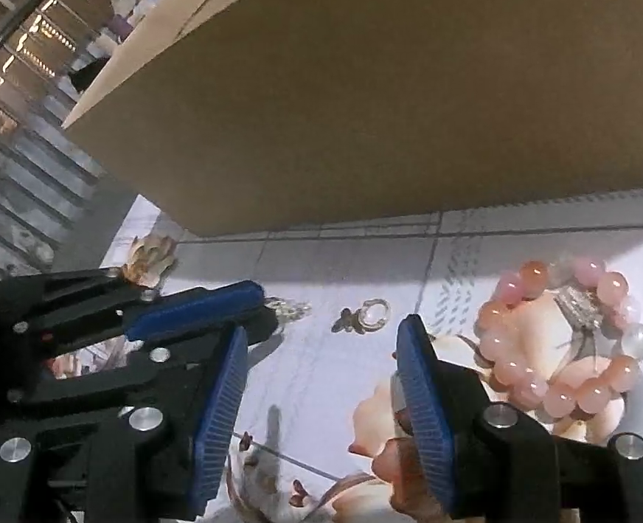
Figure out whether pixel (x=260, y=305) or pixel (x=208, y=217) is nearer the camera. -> Pixel (x=260, y=305)
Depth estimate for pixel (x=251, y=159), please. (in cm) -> Approximately 18.8 cm
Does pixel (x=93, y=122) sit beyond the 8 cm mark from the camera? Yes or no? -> Yes
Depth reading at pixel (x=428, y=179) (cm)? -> Approximately 16.4 cm
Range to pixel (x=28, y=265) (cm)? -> Approximately 222.3 cm
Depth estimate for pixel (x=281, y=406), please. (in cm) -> Approximately 18.1 cm
